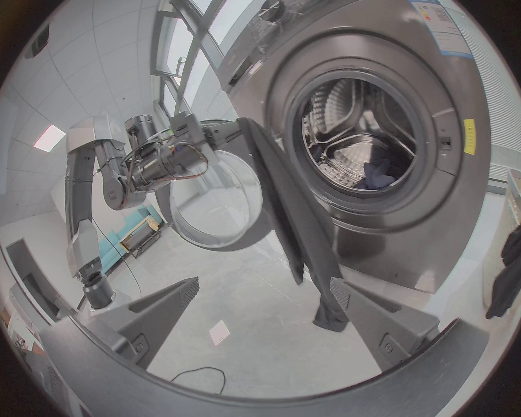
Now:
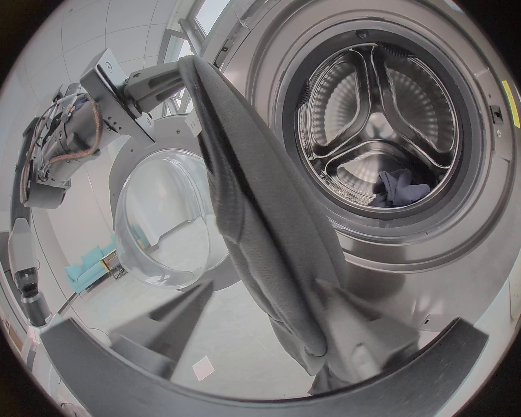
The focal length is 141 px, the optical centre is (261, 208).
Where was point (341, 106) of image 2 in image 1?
[339, 103]
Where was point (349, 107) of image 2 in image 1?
[346, 102]
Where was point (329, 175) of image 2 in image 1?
[328, 157]
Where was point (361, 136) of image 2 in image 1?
[354, 128]
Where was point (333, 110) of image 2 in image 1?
[332, 107]
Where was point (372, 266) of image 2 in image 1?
[352, 228]
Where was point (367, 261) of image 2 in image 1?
[349, 225]
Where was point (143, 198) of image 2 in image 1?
[192, 186]
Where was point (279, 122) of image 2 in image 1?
[291, 132]
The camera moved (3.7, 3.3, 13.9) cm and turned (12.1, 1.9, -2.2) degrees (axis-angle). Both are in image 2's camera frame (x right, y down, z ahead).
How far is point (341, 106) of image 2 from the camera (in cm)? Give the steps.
In image 1: (339, 103)
Lens distortion: too large to triangulate
Estimated depth ≈ 34.4 cm
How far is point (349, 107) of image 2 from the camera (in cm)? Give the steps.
In image 1: (346, 102)
Lens distortion: too large to triangulate
Estimated depth ≈ 32.4 cm
